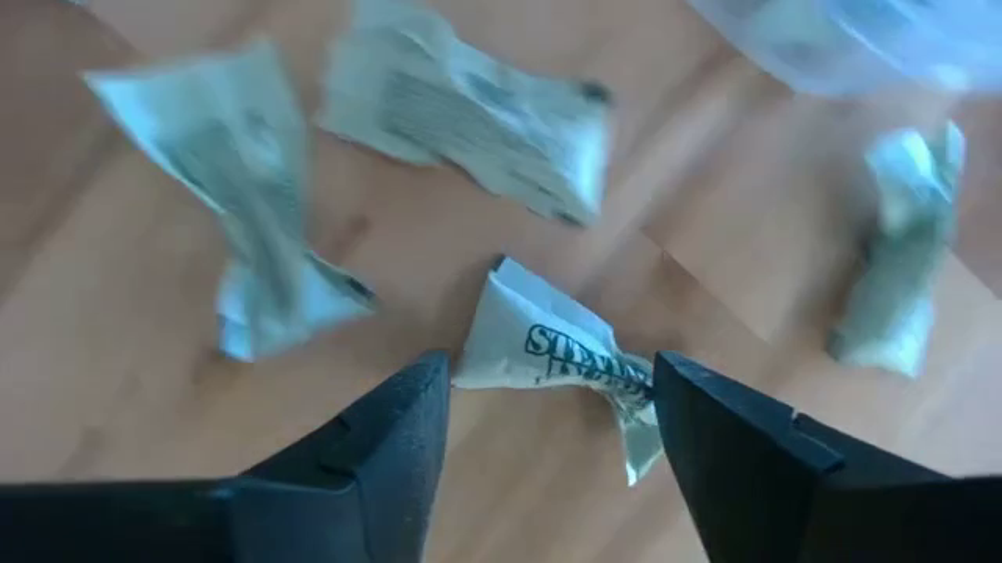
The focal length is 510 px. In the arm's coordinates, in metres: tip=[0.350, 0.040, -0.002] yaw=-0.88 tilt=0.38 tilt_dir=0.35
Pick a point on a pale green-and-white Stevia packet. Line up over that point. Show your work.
Pale green-and-white Stevia packet: pixel (426, 100)
Spot straight below the gripper: (556, 369)
Error right in the picture: about -0.028 m
Error up in the picture: about 0.057 m
Picture right, in the arm's axes = (cos(yaw), sin(yaw)) = (cos(-0.88), sin(-0.88)) = (0.637, -0.771)
Picture up, in the arm's axes = (-sin(yaw), cos(yaw)) = (0.771, 0.637)
Move = error right * picture right + error up * picture up = -0.028 * (0.637, -0.771) + 0.057 * (0.771, 0.637) = (0.026, 0.058) m
Goal = tip + move = (0.350, 0.040) + (0.026, 0.058) = (0.376, 0.098) m
Length of the move = sqrt(0.026^2 + 0.058^2) = 0.064 m
Lined up before moving (within 0.02 m)? 0.064 >= 0.02, so no
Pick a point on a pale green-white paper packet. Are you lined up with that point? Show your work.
Pale green-white paper packet: pixel (882, 333)
Spot straight below the gripper: (556, 369)
Error right in the picture: about 0.078 m
Error up in the picture: about 0.007 m
Picture right, in the arm's axes = (cos(yaw), sin(yaw)) = (cos(-0.88), sin(-0.88)) = (0.637, -0.771)
Picture up, in the arm's axes = (-sin(yaw), cos(yaw)) = (0.771, 0.637)
Move = error right * picture right + error up * picture up = 0.078 * (0.637, -0.771) + 0.007 * (0.771, 0.637) = (0.055, -0.056) m
Goal = tip + move = (0.350, 0.040) + (0.055, -0.056) = (0.405, -0.016) m
Length of the move = sqrt(0.055^2 + (-0.056)^2) = 0.078 m
Lined up (within 0.02 m)? 0.078 >= 0.02, so no
